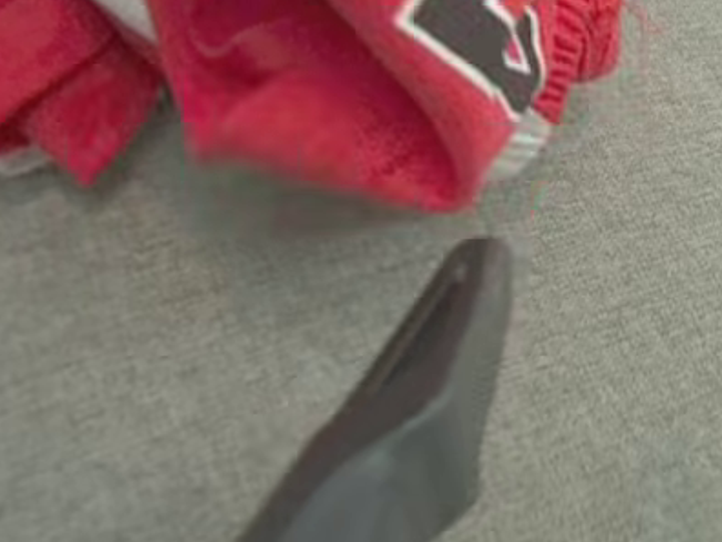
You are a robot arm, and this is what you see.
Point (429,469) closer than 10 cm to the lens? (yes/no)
yes
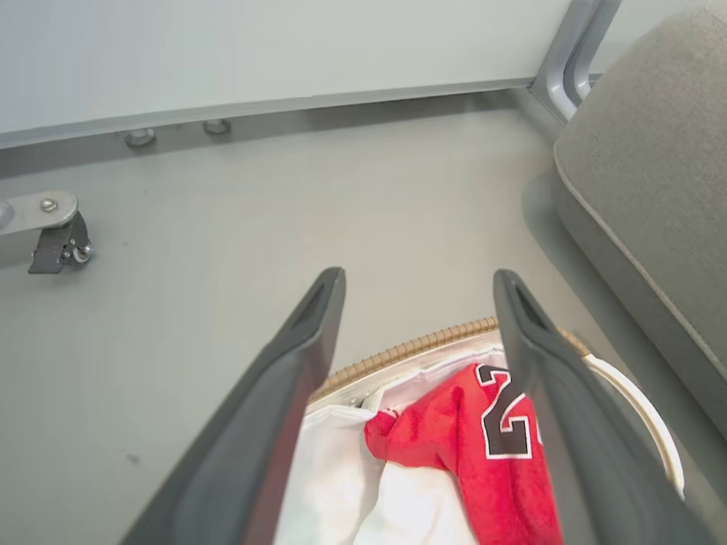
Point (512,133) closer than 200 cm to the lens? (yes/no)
yes
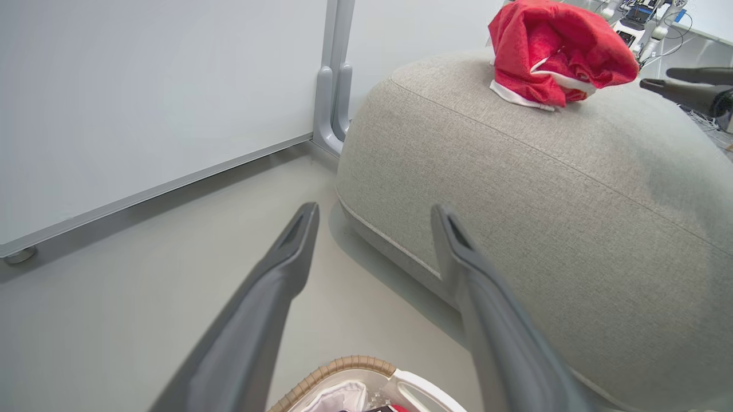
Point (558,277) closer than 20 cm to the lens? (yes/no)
no
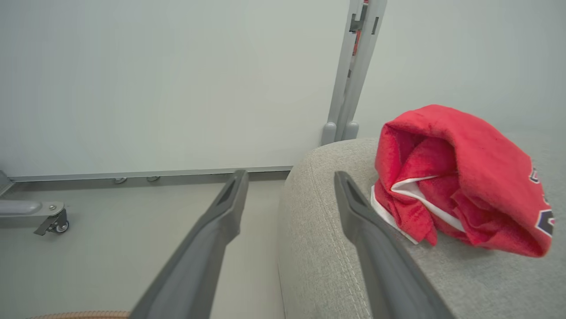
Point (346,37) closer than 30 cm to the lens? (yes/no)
no
